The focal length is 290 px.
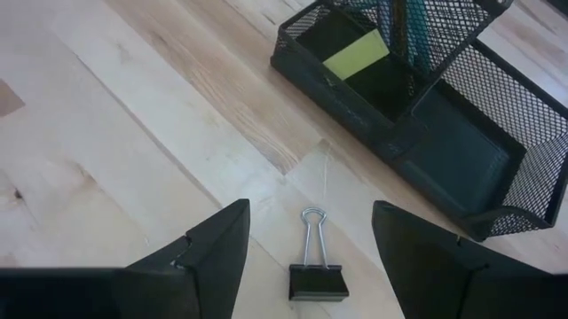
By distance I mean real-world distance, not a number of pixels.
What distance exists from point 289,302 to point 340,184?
3.32 inches

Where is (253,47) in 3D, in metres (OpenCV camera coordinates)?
(-0.026, -0.092, 0.234)

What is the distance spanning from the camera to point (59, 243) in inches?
6.22

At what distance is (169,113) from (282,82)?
88 mm

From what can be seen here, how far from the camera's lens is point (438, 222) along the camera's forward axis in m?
0.211

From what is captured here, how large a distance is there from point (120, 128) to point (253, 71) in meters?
0.104

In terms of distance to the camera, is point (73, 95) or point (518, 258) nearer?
point (73, 95)

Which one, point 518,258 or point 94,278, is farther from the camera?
point 518,258

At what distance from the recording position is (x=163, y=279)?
0.150ft

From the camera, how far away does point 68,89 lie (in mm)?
190

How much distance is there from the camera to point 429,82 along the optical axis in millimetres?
194

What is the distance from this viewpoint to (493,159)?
0.240 m

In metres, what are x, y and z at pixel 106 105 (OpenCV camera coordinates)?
(-0.120, -0.037, 0.191)

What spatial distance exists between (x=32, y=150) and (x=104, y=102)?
1.94 inches

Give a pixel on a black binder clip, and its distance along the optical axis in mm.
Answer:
(317, 273), 175 mm

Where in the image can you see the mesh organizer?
(417, 97)

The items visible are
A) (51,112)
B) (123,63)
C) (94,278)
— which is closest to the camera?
(94,278)

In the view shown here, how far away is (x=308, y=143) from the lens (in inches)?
8.37

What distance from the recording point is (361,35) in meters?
0.219
